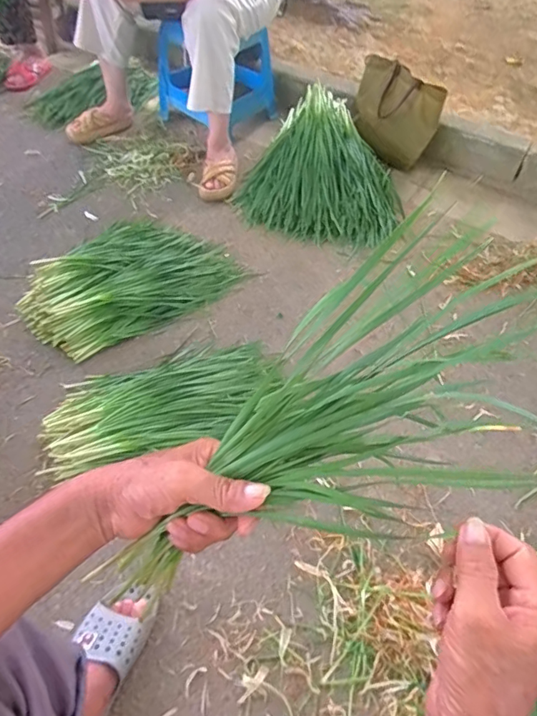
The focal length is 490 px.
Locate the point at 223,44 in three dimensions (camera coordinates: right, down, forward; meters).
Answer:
(-0.120, -0.832, 1.313)

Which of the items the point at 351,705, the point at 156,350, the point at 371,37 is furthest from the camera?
the point at 371,37

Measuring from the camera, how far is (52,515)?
357 millimetres

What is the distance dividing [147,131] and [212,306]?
33.27 inches

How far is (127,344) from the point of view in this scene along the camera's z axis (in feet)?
3.769

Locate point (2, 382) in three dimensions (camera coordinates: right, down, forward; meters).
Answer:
(-0.575, 0.052, 1.071)

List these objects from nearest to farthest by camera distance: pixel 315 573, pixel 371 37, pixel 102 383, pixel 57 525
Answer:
pixel 57 525 < pixel 315 573 < pixel 102 383 < pixel 371 37

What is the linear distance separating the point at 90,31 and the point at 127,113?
282 millimetres

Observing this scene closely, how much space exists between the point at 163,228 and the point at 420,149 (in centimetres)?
82.6

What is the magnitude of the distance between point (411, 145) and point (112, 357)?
3.622 feet

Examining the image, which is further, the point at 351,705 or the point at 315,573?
the point at 315,573

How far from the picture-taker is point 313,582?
0.851 m

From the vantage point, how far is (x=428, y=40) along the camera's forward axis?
2.191m

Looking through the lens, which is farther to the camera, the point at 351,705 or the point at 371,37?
the point at 371,37

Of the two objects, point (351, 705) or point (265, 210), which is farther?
point (265, 210)

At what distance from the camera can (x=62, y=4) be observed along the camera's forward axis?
2063 mm

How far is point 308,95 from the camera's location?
1.451 meters

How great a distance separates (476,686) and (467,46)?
2.536m

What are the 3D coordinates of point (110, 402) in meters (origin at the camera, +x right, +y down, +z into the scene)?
(-0.305, 0.085, 0.952)

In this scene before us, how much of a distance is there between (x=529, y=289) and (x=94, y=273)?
1.099 m

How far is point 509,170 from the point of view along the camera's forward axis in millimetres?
1539

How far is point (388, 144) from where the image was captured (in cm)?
154.5

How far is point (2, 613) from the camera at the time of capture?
34.0 cm
